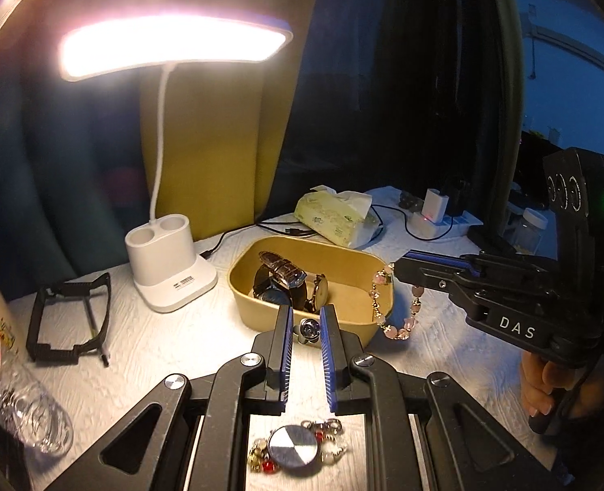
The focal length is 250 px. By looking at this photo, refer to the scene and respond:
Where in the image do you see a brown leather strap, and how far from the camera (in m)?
(282, 271), 0.217 m

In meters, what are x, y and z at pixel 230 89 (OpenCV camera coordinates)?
(-0.092, -0.200, 0.265)

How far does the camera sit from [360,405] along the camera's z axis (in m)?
0.062

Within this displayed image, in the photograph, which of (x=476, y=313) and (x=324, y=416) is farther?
(x=324, y=416)

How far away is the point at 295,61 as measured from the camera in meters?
0.285

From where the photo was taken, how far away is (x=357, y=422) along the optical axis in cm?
16.9

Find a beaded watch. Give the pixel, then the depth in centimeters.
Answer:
(295,447), 13.7 centimeters

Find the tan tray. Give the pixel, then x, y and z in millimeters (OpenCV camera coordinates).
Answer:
[365, 265], at (76, 24, 293)

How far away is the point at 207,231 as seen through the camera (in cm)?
38.7

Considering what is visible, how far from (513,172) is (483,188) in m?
0.159

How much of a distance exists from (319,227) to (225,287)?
172 millimetres

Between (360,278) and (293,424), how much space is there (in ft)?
0.618

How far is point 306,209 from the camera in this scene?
1.329ft

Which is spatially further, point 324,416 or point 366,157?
point 366,157

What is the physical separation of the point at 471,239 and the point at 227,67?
21.37 inches

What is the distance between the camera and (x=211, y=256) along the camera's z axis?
0.352m

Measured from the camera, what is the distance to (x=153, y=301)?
0.248m

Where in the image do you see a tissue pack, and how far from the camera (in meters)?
[335, 218], 0.372 meters

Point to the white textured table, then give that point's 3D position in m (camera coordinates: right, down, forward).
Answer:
(179, 346), at (-0.125, 0.102, 0.217)

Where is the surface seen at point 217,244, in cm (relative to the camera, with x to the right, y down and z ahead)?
(-13.3, -0.2, 37.9)

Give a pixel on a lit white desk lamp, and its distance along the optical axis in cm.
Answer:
[170,269], 28.3 cm

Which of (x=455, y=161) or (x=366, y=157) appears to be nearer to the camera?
(x=366, y=157)

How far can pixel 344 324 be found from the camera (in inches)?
7.80
